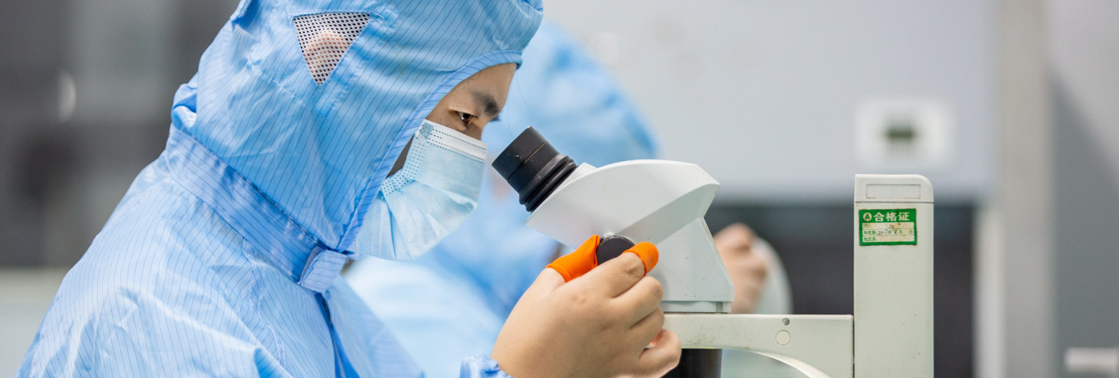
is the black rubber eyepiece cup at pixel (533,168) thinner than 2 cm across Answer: no
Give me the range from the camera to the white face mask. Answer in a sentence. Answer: The photo places the white face mask at a depth of 79.8 cm.
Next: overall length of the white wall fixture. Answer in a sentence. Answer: The real-world length of the white wall fixture comes to approximately 15.3 cm.
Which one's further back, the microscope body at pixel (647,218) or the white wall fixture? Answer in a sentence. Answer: In terms of distance to the camera, between the microscope body at pixel (647,218) and the white wall fixture the larger belongs to the white wall fixture.
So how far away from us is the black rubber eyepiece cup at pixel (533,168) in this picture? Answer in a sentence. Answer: Relative to the camera, the black rubber eyepiece cup at pixel (533,168) sits at a depth of 71.2 cm.
